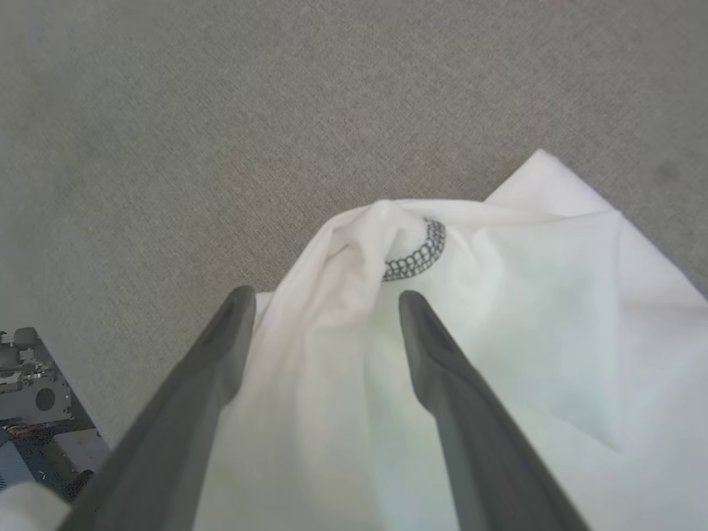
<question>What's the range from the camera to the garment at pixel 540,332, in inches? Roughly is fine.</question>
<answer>In camera coordinates, the garment at pixel 540,332 has a depth of 5 in.</answer>
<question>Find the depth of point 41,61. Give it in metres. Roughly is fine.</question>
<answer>Looking through the camera, point 41,61 is about 0.21 m away.</answer>
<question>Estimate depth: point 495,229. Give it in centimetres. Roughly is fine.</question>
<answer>Measured from the camera, point 495,229 is 13 cm away.</answer>
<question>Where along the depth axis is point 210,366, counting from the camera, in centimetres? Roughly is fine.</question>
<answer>In camera coordinates, point 210,366 has a depth of 7 cm.</answer>
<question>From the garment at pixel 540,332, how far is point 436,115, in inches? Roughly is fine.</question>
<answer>The straight-line distance between the garment at pixel 540,332 and point 436,115 is 4 in.</answer>
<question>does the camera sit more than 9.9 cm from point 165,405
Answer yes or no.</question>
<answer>No.</answer>
